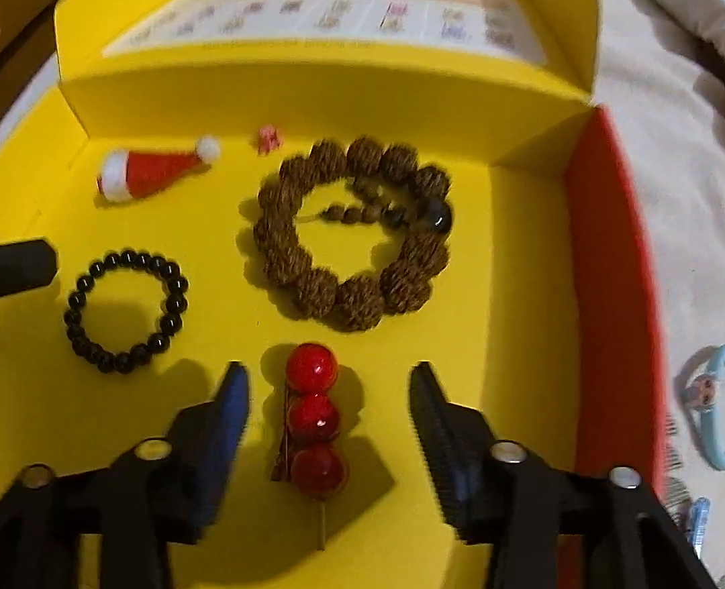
A straight line from the yellow box near [507, 269] to the Santa-hat clip near [153, 170] would be 182 millimeters long.
A straight line from the spot at [124, 347] to the red ball hair clip near [312, 421] would be 96 millimeters long.
A straight line from the spot at [298, 325] to the spot at [421, 244] would be 58 millimeters long.
A straight line from the spot at [480, 414] to the spot at [460, 420] would be 6 millimeters long.
A straight line from the spot at [375, 167] to the spot at [302, 256] would be 63 millimeters long.
Relative to the camera, the yellow box near [507, 269] sits at a depth of 177 millimeters.
